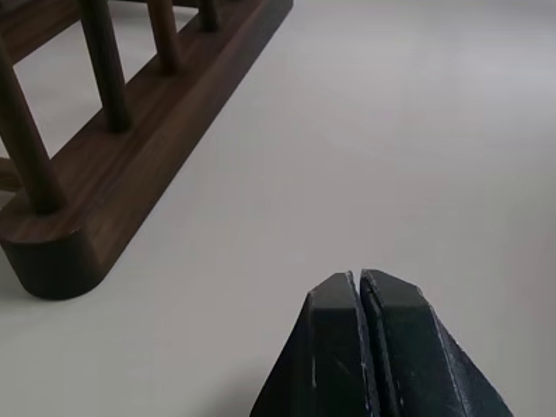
Q: For this image, determine the depth of the surface at (72, 230). Tell me briefly.
A: Depth: 5.6 inches.
Q: What is the Euclidean distance between the surface at (53, 168) and the surface at (163, 35)? Tell me briefly.
A: About 2.9 inches.
Q: Which is farther out, the surface at (189, 238) or the surface at (163, 35)? Answer in a sentence.
A: It's the surface at (163, 35).
Q: Work out how far the surface at (297, 363) is from the camera's viewpoint. Tell me briefly.
A: 2.8 inches or so.
Q: What's the 3D distance the surface at (189, 238) to the surface at (88, 315)? Answer in a sentence.
A: I'd say 1.5 inches.
